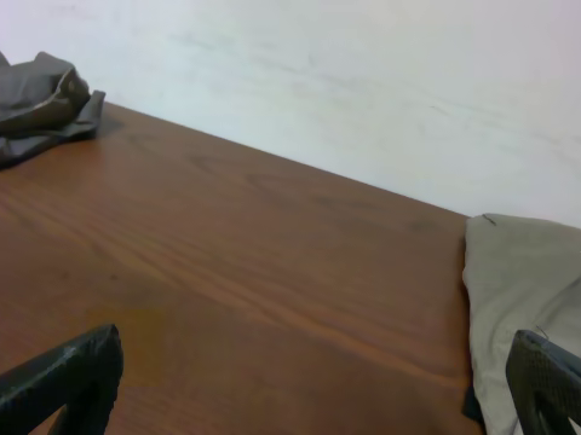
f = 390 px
lens-to-surface at column 362, row 400 distance:
28.4 cm
the surface at column 99, row 319 → the surface at column 508, row 97 length:
52.7 cm
the surface at column 99, row 319 depth:
31.0 cm
straight-line distance the surface at column 501, row 400 to the surface at column 508, row 152:
37.4 cm
